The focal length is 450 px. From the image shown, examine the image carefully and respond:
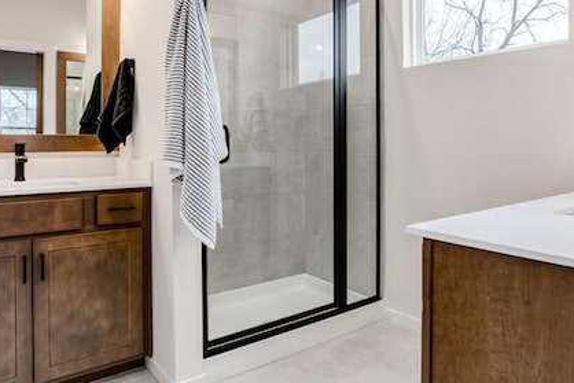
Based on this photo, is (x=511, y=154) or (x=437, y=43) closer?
(x=511, y=154)

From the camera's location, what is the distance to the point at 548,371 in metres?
0.87

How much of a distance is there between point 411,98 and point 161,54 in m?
1.44

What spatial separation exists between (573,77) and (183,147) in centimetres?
171

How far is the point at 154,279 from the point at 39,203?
1.94ft

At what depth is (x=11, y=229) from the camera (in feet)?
6.20

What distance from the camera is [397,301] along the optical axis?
2.79 m

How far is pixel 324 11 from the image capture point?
2777 mm

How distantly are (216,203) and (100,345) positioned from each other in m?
0.85

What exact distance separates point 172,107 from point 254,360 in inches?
50.0

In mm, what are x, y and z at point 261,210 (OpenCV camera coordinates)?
(-171, 128, 3176)

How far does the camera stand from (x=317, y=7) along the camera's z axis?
9.28 ft

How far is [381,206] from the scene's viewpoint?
113 inches

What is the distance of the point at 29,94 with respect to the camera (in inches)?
94.4

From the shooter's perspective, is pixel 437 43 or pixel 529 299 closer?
pixel 529 299

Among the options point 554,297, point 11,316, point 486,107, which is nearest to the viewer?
point 554,297

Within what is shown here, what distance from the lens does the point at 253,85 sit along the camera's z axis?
9.82 feet

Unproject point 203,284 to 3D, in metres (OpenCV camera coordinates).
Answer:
(-0.37, 0.41, 2.09)

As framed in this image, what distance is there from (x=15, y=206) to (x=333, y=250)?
1718mm

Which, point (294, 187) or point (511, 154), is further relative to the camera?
point (294, 187)

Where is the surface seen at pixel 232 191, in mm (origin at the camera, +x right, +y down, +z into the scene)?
(-354, -6, 3028)

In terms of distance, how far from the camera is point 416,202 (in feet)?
8.68

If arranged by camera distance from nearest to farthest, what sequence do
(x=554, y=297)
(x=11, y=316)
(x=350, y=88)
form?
1. (x=554, y=297)
2. (x=11, y=316)
3. (x=350, y=88)
